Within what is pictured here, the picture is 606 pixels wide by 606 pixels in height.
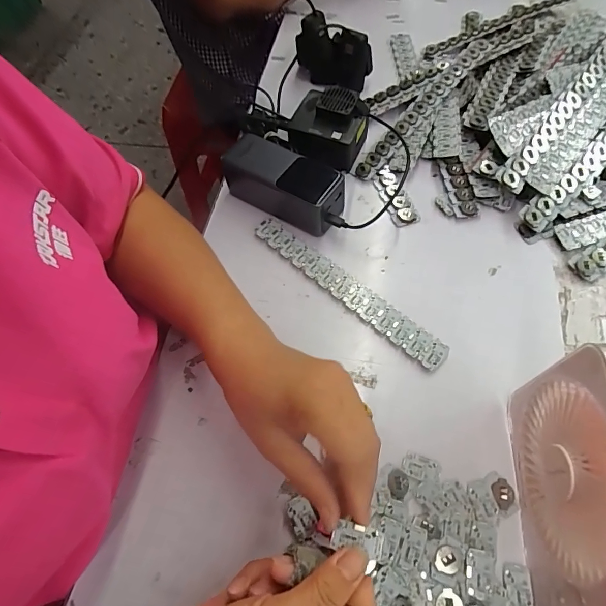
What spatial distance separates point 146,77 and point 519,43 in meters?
1.870

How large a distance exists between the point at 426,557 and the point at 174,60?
2460mm

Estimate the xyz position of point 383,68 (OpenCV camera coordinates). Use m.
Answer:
(0.114, -0.327, 0.560)

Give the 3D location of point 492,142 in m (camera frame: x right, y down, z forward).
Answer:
(0.210, -0.177, 0.432)

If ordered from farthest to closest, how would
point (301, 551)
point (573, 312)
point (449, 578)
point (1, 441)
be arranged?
1. point (573, 312)
2. point (449, 578)
3. point (301, 551)
4. point (1, 441)

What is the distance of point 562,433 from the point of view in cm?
24.7

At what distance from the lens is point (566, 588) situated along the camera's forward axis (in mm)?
258

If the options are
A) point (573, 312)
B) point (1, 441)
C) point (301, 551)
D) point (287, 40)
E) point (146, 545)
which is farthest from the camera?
point (287, 40)

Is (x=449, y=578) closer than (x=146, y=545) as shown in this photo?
Yes

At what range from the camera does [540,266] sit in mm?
390

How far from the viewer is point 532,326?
36.8 centimetres

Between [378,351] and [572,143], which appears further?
[572,143]

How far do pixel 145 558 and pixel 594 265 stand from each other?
471 millimetres

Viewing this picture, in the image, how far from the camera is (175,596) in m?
0.279

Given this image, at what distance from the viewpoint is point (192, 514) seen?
31.3 cm

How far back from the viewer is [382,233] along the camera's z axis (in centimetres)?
42.6

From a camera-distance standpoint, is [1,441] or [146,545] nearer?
[1,441]

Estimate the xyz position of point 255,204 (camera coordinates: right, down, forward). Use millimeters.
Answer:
(-52, -112, 457)

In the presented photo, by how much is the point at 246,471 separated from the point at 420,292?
0.238 m

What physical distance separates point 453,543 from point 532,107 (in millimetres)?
444

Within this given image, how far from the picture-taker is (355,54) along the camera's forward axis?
0.512 m

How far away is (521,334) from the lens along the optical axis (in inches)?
14.60

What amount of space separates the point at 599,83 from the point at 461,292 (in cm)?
29.3
